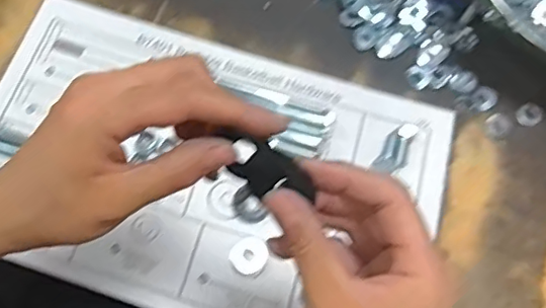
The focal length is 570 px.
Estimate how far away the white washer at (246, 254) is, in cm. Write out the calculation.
Endpoints: (228, 255), (269, 255)
Real size: about 3.2 cm
Apparent size = 269 - 228 = 41 px
Depth = focal length * real size / apparent size = 570 * 3.2 / 41 = 44.5 cm
